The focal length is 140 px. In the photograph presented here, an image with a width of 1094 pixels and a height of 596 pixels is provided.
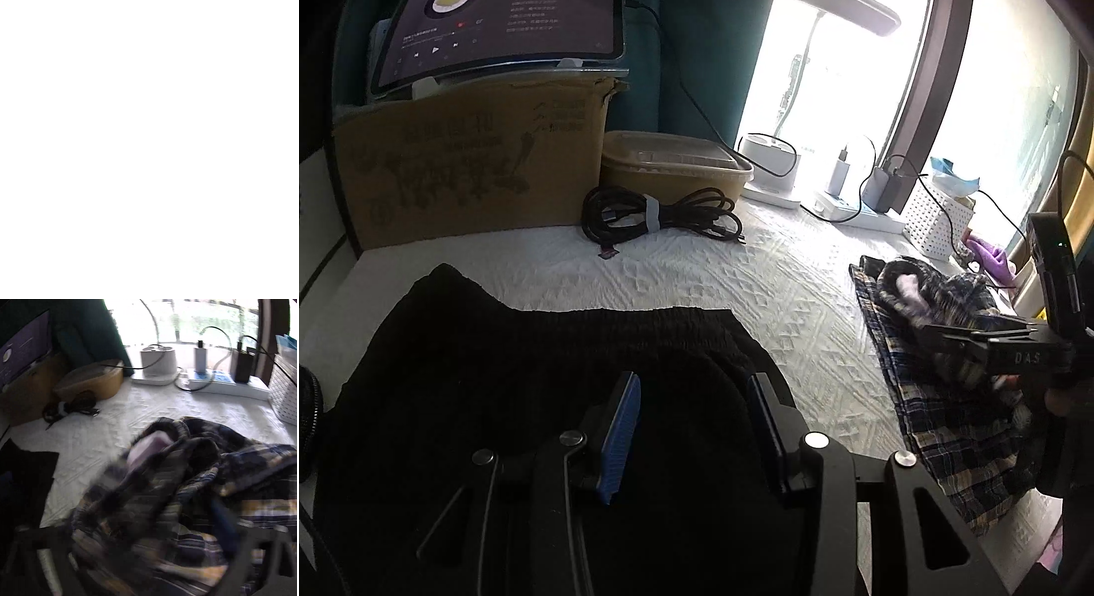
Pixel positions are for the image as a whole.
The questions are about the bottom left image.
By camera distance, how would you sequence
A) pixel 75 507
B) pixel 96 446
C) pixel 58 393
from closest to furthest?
1. pixel 75 507
2. pixel 96 446
3. pixel 58 393

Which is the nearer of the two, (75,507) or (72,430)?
(75,507)

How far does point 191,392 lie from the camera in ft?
0.834

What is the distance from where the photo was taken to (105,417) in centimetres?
24.0

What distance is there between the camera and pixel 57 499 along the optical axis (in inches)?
6.20

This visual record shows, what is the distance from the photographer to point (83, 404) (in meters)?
0.256

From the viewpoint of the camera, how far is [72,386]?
0.803ft

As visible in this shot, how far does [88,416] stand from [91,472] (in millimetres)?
126

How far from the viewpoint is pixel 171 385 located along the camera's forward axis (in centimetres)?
27.8

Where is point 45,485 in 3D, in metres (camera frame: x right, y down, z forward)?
(-0.159, 0.057, 0.171)

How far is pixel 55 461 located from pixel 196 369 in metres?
0.318

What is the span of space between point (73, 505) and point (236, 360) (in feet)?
1.145

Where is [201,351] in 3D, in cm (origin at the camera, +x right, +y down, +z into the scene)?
(10.4, -19.4, 22.1)

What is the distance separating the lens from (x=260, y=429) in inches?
6.94

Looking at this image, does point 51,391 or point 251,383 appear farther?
point 51,391

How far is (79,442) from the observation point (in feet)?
0.705

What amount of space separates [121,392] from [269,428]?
0.990ft

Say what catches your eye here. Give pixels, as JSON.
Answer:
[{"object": "white lattice basket", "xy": [294, 397]}]
